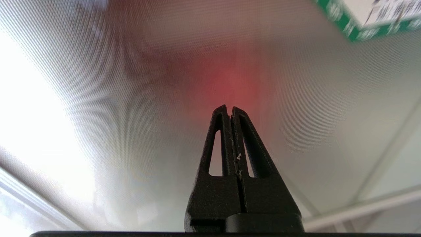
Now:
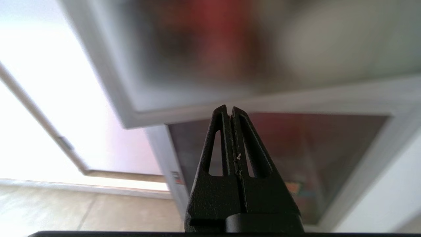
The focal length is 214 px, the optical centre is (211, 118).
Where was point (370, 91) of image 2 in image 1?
out of view
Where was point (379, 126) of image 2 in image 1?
out of view
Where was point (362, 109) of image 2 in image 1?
out of view
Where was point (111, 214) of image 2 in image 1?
out of view
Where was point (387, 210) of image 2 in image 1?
out of view
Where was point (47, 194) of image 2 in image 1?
out of view
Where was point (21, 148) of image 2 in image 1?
out of view
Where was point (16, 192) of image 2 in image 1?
out of view
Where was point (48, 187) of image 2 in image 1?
out of view
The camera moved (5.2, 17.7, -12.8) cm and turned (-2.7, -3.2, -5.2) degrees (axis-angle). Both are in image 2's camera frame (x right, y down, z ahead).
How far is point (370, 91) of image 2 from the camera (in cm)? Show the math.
In image 1: out of view, so can't triangulate
Depth ~ 42.8 cm
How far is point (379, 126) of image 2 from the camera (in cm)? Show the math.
In image 1: out of view, so can't triangulate
Depth ~ 48.6 cm
